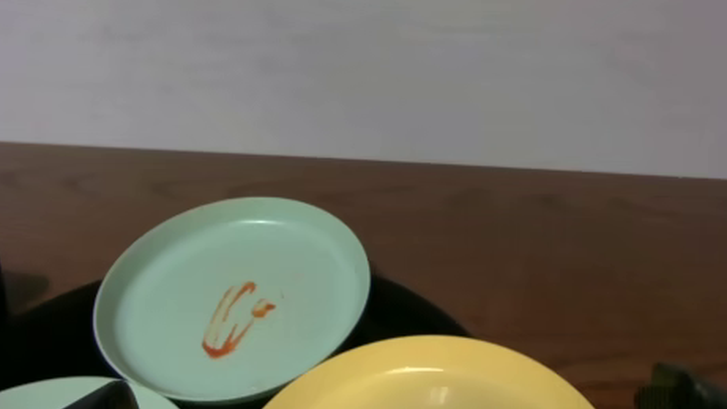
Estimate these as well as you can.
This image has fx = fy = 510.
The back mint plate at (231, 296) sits 0.363 m from the camera.
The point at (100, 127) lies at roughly 0.663 m from the camera.
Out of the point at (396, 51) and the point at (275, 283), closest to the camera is the point at (275, 283).
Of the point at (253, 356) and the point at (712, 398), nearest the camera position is the point at (712, 398).
